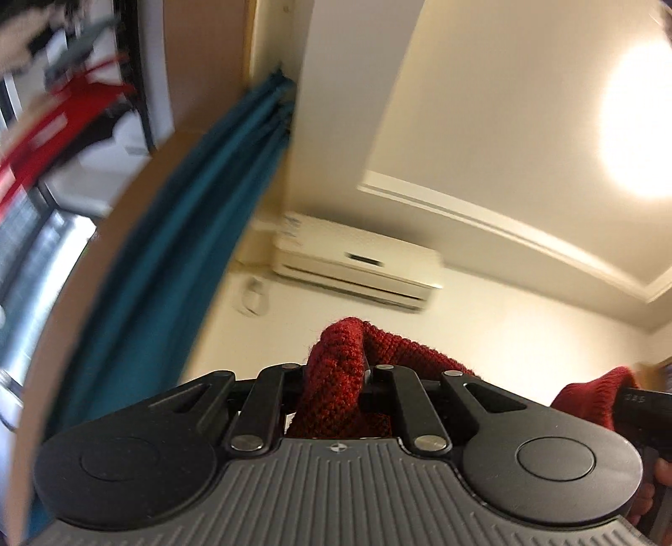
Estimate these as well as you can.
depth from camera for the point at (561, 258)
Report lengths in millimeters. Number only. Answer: 1472
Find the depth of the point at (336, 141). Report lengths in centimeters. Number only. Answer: 118.1
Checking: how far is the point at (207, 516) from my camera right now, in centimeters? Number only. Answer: 3.7
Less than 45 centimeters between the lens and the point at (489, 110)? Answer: nope
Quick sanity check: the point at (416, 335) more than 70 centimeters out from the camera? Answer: yep
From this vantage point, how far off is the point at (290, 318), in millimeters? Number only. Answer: 1288
